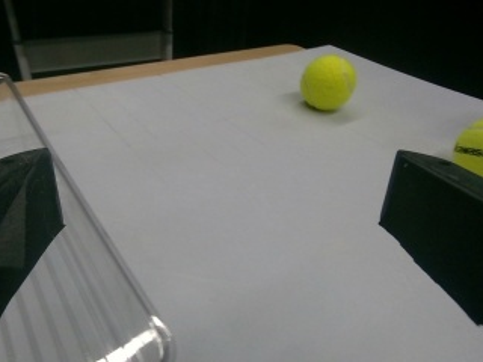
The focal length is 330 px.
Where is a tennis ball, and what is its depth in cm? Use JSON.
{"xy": [328, 79], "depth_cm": 38.0}
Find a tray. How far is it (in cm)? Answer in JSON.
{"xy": [80, 315], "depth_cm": 17.5}
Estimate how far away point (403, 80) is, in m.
0.560
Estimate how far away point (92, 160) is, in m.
0.292
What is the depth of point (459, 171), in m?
0.076
